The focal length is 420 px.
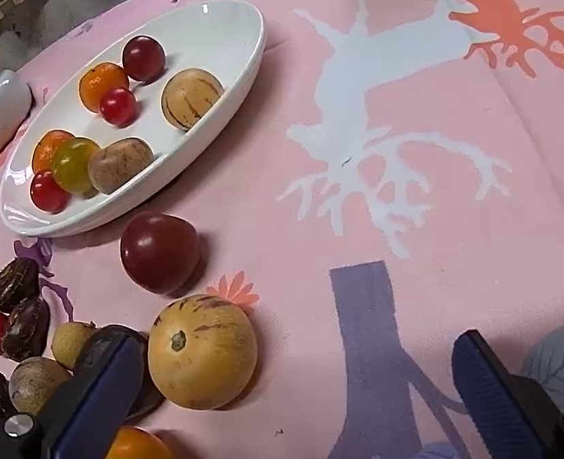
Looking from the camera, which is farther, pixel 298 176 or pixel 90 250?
pixel 90 250

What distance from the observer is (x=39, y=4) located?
92.4cm

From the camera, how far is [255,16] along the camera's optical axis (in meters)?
0.28

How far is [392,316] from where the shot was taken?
153 mm

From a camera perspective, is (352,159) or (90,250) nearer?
(352,159)

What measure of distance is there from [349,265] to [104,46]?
441 mm

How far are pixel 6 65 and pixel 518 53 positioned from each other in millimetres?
1409

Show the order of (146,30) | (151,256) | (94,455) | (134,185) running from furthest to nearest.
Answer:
(146,30) > (134,185) > (151,256) > (94,455)

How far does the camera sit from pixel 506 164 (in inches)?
6.38

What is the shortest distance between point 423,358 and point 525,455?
0.07 metres

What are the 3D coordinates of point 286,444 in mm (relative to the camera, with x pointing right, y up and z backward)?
(1, -80, -143)

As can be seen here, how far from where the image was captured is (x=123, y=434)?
0.14 meters

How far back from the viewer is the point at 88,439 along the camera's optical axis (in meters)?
0.08

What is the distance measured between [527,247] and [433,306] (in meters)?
0.04

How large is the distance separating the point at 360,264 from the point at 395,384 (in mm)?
52

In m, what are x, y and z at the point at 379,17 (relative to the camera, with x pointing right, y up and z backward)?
(0.067, 0.149, -0.263)

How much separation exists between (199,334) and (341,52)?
202 millimetres

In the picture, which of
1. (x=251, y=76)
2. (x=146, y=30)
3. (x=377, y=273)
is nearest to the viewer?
(x=377, y=273)

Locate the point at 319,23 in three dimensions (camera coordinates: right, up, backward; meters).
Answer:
(0.027, 0.156, -0.291)

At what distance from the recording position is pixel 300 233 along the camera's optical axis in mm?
193

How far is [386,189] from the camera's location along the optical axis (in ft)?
0.61

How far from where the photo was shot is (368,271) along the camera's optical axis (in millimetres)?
168

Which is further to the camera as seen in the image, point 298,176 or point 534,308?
point 298,176
